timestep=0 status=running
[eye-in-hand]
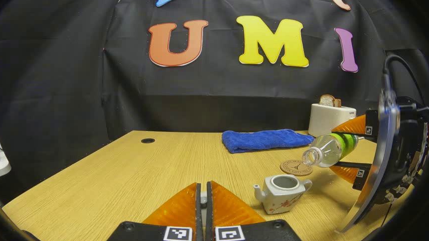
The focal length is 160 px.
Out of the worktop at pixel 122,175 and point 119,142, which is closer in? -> The worktop at pixel 122,175.
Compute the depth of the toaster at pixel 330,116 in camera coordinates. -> 48.5 cm.
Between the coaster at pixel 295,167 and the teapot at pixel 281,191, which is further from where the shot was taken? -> The coaster.
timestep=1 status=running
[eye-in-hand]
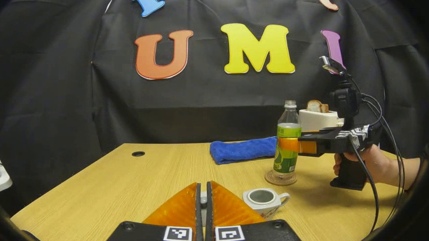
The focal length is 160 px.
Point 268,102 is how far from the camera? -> 69.6 cm.
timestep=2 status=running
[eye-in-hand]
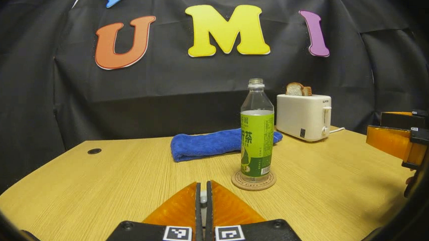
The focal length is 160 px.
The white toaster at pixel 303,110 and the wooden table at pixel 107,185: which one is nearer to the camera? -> The wooden table.
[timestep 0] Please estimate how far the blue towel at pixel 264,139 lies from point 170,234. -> 50.2 cm.
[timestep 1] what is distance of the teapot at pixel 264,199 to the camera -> 21.9 cm.
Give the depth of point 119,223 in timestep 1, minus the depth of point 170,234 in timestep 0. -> 12.6 cm.
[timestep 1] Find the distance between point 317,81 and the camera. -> 67.4 cm.
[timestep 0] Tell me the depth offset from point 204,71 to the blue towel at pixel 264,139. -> -15.3 cm.
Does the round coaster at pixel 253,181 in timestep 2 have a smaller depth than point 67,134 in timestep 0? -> Yep.
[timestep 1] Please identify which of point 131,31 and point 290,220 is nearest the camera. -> Point 290,220.
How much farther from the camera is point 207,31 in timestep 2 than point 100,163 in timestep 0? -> 23.9 cm.
